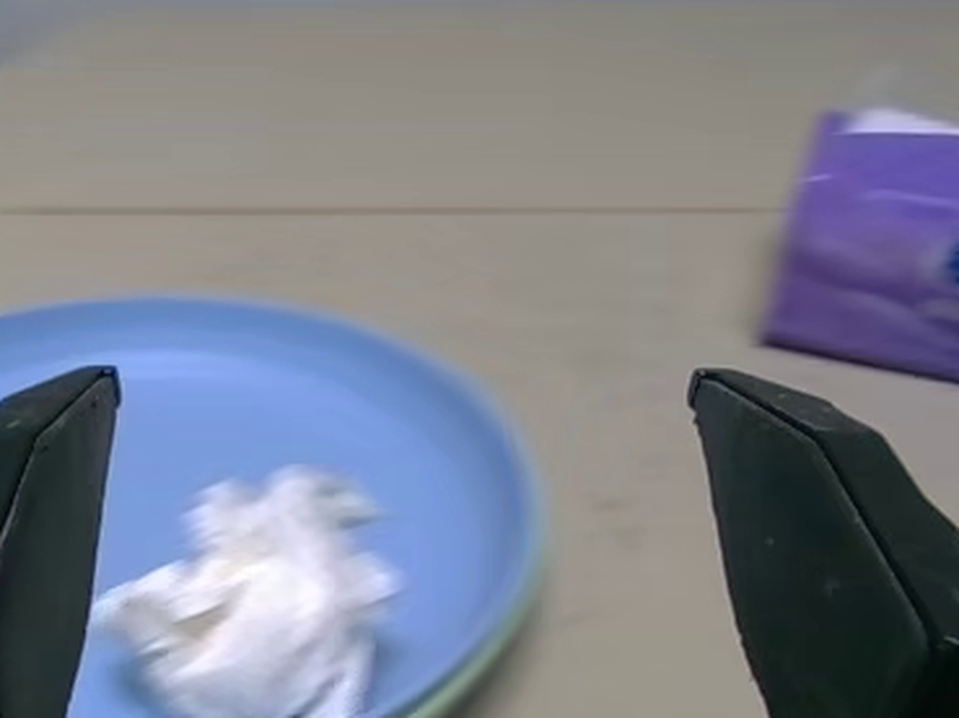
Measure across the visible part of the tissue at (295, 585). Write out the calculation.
Real span: about 5.6 cm
Endpoints: (167, 717), (374, 505)
Span in pixels = sqrt((374 - 167)^2 + (717 - 505)^2) = 296 px
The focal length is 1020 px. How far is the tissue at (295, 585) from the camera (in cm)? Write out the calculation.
Depth = focal length * real span / span in pixels = 1020 * 5.6 / 296 = 19.3 cm
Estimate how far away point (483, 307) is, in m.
0.386
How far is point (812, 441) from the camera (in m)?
0.099
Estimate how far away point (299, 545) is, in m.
0.189
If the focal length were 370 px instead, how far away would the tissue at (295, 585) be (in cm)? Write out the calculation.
Depth = focal length * real span / span in pixels = 370 * 5.6 / 296 = 7.0 cm
